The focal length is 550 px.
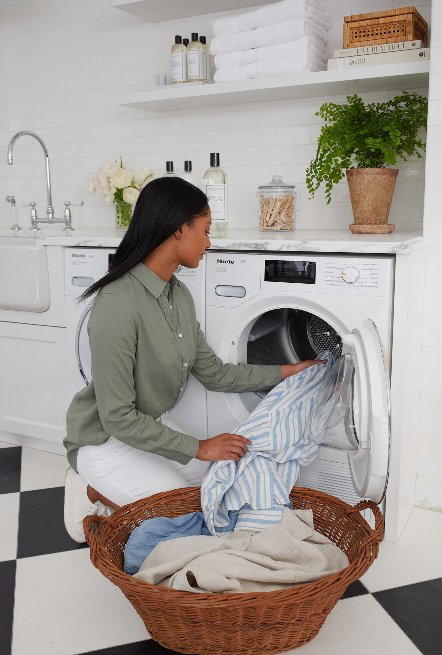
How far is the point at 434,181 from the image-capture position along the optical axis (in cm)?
182

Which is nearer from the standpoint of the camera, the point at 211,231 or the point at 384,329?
the point at 384,329

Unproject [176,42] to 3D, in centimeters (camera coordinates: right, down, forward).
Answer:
(-20, -125, 239)

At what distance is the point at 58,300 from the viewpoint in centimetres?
222

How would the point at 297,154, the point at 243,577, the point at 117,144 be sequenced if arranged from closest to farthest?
the point at 243,577, the point at 297,154, the point at 117,144

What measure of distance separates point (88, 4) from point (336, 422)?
2564 millimetres

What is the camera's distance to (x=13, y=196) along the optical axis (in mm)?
3092

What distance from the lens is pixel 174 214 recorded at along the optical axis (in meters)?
1.40

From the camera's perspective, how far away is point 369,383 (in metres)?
1.17

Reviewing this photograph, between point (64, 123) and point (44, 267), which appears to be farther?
point (64, 123)

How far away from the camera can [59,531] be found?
1870mm

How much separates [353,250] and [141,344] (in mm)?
666

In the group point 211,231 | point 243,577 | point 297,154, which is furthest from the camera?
point 297,154

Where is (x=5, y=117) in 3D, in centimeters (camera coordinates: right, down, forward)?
(-127, -124, 322)

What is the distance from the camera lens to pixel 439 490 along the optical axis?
1974mm

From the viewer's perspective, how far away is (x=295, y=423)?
1.56 meters

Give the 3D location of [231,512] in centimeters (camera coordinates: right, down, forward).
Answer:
(3, 52, 154)

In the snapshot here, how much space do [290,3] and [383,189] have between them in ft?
2.57

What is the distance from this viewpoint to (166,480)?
163 centimetres

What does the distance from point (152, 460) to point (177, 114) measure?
1763 millimetres

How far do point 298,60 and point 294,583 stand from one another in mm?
1785

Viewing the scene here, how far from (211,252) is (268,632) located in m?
1.14
